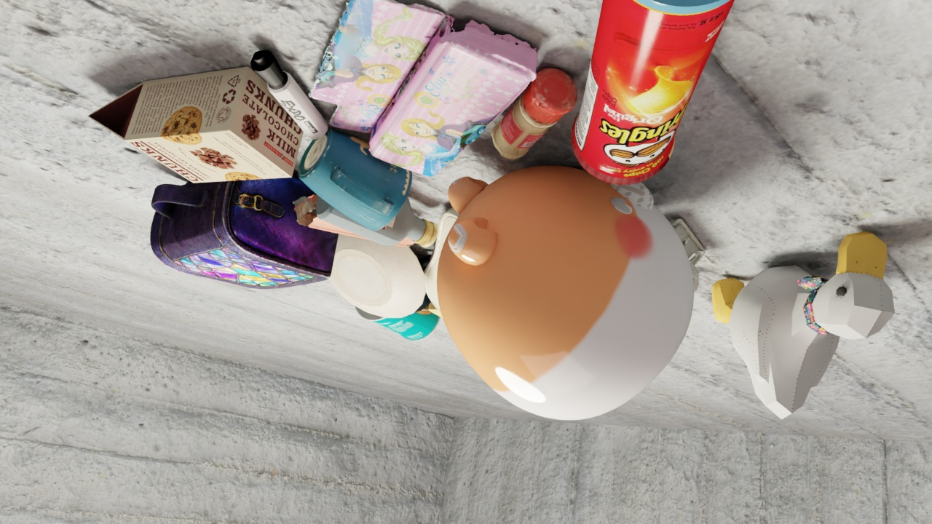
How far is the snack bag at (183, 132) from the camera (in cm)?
70.1
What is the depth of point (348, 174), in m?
0.682
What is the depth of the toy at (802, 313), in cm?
85.8
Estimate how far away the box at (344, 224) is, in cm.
87.1
